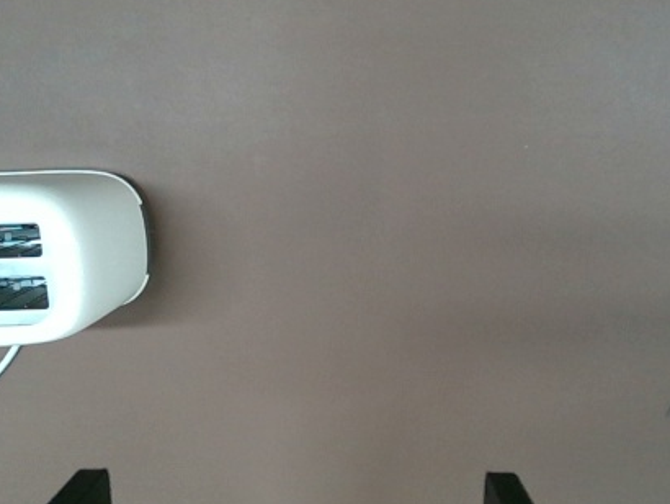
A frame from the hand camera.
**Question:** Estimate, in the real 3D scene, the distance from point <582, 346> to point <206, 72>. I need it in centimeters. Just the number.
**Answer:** 45.9

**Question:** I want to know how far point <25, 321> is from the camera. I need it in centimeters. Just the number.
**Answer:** 49.8

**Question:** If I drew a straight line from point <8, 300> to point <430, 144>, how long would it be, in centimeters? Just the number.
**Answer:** 39.9

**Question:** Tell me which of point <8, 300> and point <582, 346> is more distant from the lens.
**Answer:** point <582, 346>

